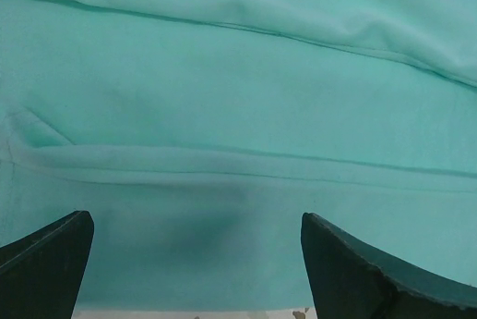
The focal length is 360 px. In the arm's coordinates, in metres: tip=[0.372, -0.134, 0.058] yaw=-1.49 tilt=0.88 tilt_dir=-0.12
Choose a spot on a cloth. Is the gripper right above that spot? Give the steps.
Cloth: at (196, 91)
Going straight down, the gripper lands at: (179, 208)
Offset right in the picture ≈ 0.008 m
Offset up in the picture ≈ 0.063 m
Picture right, in the arm's axes = (cos(yaw), sin(yaw)) = (cos(-1.49), sin(-1.49)) = (0.081, -0.997)
Picture up, in the arm's axes = (-sin(yaw), cos(yaw)) = (0.997, 0.081)
Move = offset right × picture right + offset up × picture up = 0.008 × (0.081, -0.997) + 0.063 × (0.997, 0.081) = (0.063, -0.003) m
New position = tip + move = (0.372, -0.134) + (0.063, -0.003) = (0.435, -0.137) m
Distance to move = √(0.063² + (-0.003)²) = 0.063 m
Lined up (within 0.02 m)? 0.063 ≥ 0.02, so no
